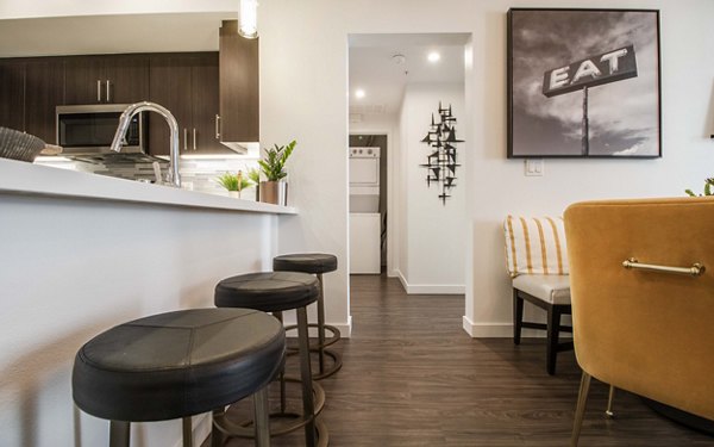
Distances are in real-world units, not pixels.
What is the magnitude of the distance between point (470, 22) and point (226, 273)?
2302 millimetres

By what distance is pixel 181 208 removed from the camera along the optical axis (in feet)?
3.36

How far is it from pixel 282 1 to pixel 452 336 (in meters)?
2.68

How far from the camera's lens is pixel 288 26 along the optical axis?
7.27ft

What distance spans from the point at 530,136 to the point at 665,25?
1246 mm

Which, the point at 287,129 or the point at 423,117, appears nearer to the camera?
the point at 287,129

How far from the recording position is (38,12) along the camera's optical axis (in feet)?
7.50

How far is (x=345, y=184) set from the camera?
7.37 feet

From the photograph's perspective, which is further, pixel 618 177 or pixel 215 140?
pixel 215 140

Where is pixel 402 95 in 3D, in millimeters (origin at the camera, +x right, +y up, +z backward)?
(577, 1605, -3871)

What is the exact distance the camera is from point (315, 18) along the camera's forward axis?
87.0 inches

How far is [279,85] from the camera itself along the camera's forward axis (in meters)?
2.24

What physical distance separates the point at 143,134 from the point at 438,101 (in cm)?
303

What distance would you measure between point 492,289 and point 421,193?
1.59 meters

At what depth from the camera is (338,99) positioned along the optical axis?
7.32 ft

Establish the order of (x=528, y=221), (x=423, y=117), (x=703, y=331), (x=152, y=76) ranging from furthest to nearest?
(x=423, y=117)
(x=152, y=76)
(x=528, y=221)
(x=703, y=331)

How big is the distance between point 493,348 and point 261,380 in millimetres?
1893

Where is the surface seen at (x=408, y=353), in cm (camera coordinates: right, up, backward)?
(32, -81, -191)

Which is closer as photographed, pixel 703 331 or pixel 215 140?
pixel 703 331

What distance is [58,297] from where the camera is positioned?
2.06ft

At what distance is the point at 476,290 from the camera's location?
2186mm

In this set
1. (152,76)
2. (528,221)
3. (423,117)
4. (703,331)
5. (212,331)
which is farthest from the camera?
(423,117)

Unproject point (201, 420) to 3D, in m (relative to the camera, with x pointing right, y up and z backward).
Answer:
(-0.60, -0.76, -1.19)
